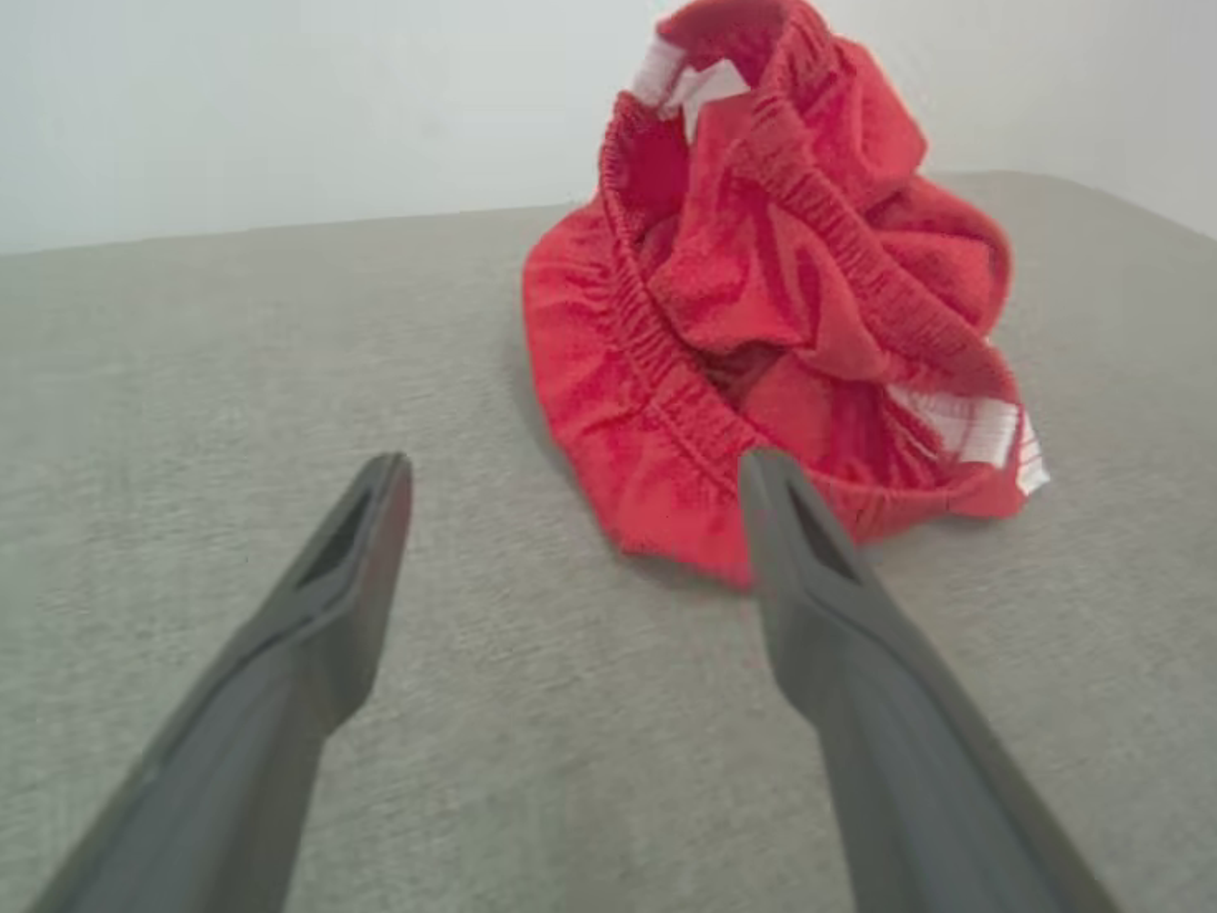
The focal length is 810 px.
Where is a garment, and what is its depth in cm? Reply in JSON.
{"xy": [768, 286], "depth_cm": 20.8}
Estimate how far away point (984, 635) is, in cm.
22.1
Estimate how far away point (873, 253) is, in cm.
20.0
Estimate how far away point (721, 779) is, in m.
0.182
